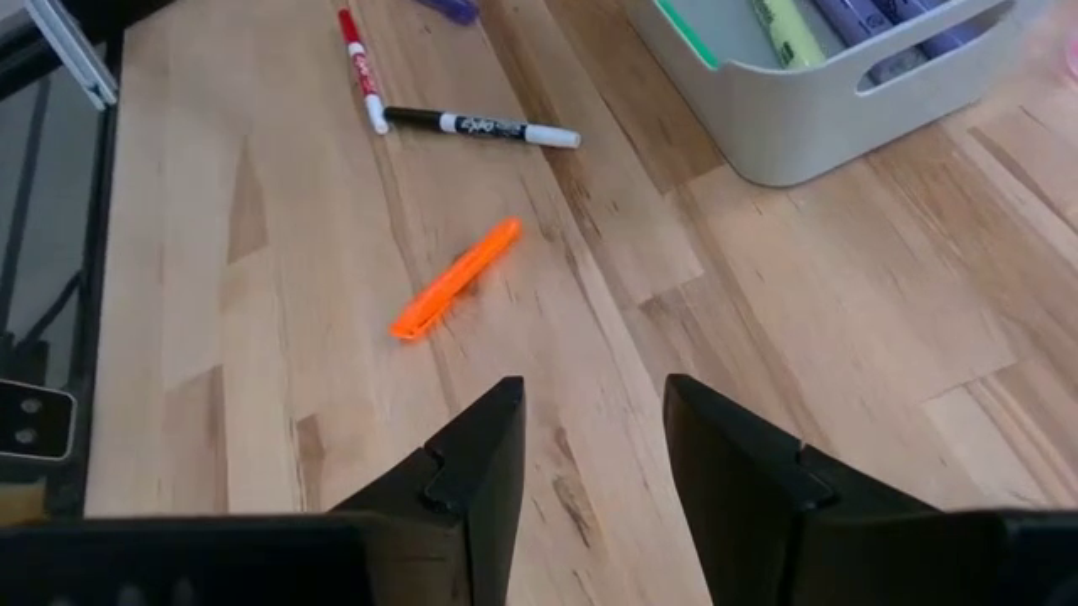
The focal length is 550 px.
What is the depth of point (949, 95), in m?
0.230
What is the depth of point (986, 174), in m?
0.233
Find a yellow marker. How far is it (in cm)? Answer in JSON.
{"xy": [795, 42], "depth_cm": 26.7}
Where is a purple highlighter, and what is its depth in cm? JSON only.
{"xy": [851, 27], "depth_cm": 26.3}
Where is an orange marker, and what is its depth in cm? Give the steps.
Location: (432, 302)
Edges: (398, 336), (516, 218)
Size in the image = √((516 − 398)² + (336 − 218)²) = 167 px
True size ≈ 8.7 cm
Depth = focal length × true size / size in the image = 550 × 8.7 / 167 = 28.7 cm
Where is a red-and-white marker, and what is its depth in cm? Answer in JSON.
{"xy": [349, 31], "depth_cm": 39.7}
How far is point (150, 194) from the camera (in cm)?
40.6
